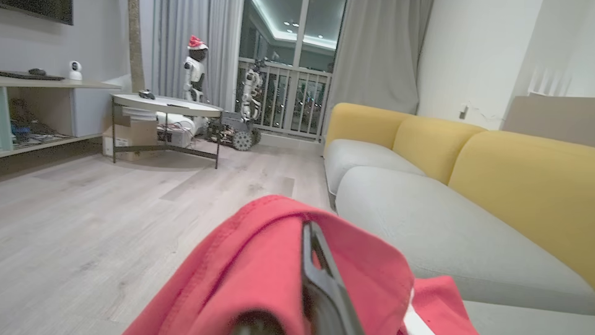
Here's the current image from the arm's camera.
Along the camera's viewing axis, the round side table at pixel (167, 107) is 223.8 centimeters out.
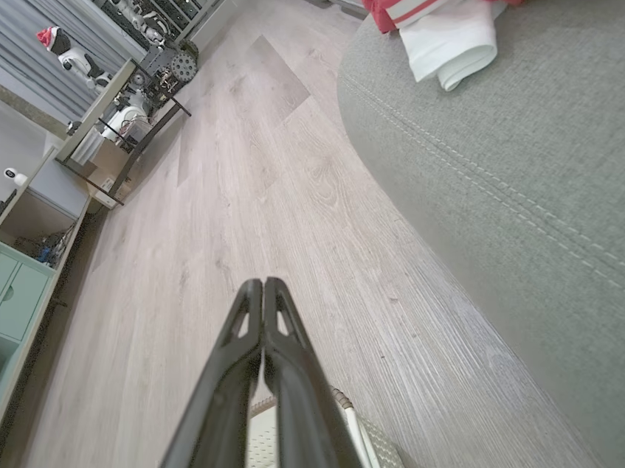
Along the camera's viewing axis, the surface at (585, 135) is 19.8 centimeters out.
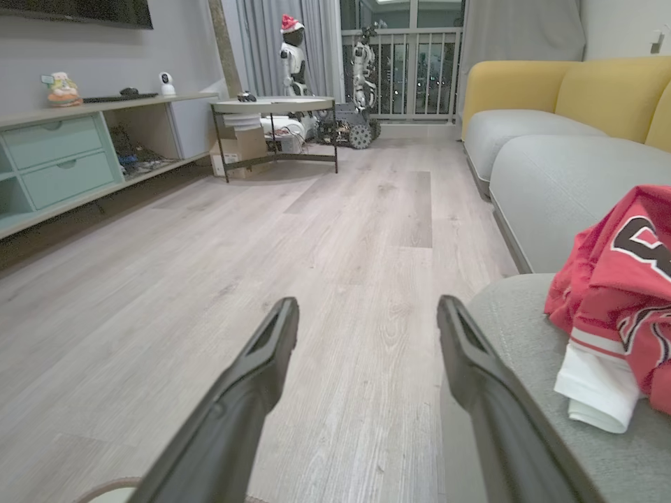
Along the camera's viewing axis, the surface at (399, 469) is 59.6 centimeters out.
